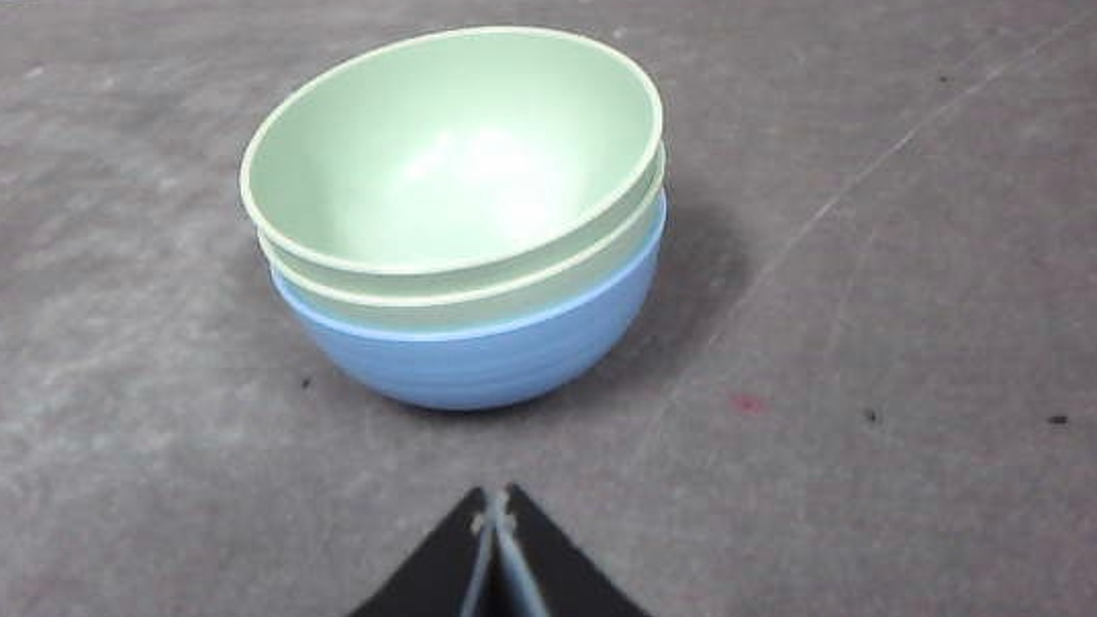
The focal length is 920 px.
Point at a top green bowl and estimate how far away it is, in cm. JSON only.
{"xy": [450, 160], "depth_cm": 37.2}
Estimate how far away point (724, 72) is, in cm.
50.1
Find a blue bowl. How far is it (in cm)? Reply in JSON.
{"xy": [501, 364], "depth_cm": 27.7}
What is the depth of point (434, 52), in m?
0.341
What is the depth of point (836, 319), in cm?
32.9
